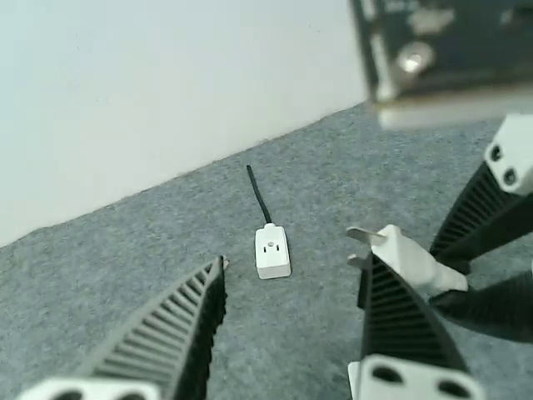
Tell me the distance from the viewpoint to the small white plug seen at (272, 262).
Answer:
33.3cm.
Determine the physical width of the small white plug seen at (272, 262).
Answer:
2.9cm.
